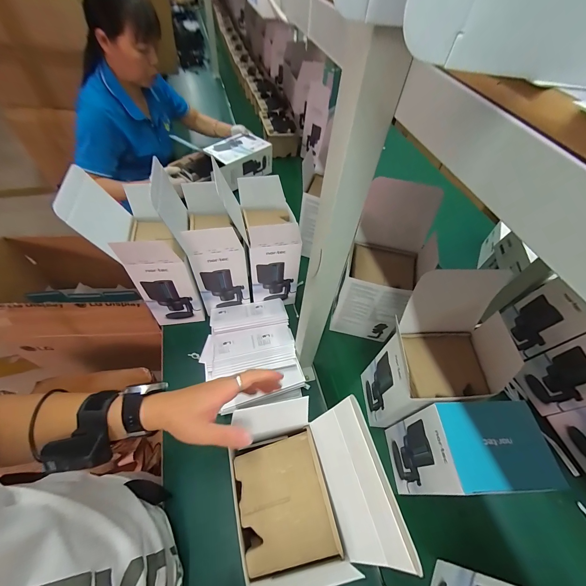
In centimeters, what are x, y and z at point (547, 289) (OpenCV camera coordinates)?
(55.0, -0.8, 59.9)

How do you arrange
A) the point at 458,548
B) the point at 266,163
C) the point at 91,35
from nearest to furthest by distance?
the point at 458,548 < the point at 91,35 < the point at 266,163

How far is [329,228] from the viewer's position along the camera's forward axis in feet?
1.073

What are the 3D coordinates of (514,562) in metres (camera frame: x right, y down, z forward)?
(0.395, 0.480, 0.494)

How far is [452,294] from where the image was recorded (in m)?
0.440

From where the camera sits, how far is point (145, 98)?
90.9 centimetres

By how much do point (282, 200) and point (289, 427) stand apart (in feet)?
1.598

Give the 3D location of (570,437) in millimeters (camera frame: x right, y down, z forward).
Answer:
(596, 309, 595)

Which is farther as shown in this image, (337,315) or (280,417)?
(337,315)

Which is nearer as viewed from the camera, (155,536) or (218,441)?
(218,441)

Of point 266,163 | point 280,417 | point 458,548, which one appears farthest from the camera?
point 266,163

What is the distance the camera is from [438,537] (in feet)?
1.853

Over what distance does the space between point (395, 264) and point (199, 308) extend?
0.475m

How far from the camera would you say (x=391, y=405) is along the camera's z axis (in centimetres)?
50.2

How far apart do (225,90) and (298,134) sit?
84.0cm

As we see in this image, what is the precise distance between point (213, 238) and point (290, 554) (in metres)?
0.477

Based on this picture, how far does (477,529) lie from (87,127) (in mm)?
1401

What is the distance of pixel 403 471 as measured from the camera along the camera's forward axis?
0.520 meters

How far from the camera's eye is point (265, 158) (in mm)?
1077

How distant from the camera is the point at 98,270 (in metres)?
1.269

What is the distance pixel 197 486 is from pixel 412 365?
44.7cm

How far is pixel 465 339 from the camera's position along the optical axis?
494 mm

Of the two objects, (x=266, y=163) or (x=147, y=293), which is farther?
(x=266, y=163)
